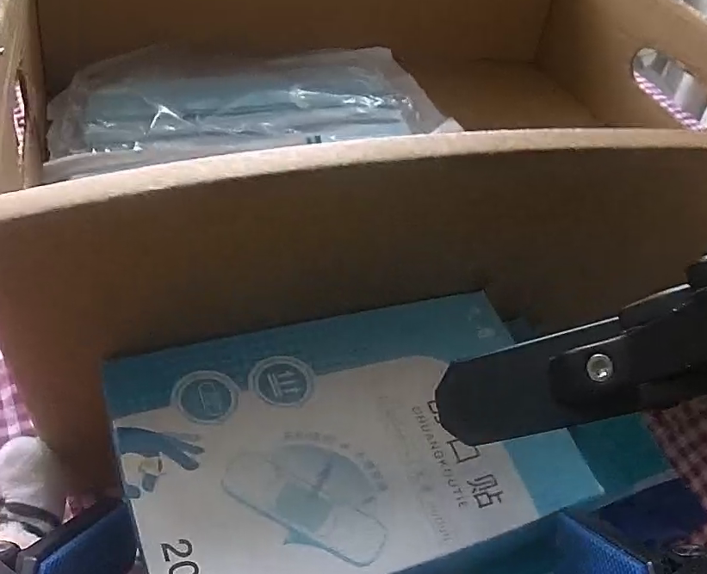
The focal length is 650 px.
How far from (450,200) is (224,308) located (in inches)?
2.30

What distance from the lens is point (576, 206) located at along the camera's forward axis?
169 mm

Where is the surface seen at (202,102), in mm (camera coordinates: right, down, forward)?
(-75, -94, 313)

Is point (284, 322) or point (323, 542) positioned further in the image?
point (284, 322)

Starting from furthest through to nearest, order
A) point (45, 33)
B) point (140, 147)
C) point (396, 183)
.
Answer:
point (45, 33)
point (140, 147)
point (396, 183)

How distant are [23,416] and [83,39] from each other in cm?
23.1

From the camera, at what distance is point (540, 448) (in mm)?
143

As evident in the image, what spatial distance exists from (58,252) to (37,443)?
0.215ft

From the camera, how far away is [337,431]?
0.451ft

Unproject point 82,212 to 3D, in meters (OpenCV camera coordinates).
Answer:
(-0.051, -0.015, 0.115)

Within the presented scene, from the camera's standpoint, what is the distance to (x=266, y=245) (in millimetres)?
139

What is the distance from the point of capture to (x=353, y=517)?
12.4 centimetres

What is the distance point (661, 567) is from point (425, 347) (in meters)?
0.08

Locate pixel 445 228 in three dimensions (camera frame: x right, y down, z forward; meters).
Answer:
(0.022, -0.014, 0.157)

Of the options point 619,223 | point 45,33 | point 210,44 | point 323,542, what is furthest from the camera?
point 210,44

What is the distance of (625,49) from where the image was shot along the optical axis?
1.205 ft

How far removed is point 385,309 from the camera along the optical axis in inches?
6.55

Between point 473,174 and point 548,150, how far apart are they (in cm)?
2.1

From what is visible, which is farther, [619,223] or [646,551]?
[619,223]

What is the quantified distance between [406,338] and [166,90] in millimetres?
224

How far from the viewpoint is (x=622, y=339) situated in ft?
0.48

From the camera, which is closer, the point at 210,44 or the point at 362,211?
the point at 362,211

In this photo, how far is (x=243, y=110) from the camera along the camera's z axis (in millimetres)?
312
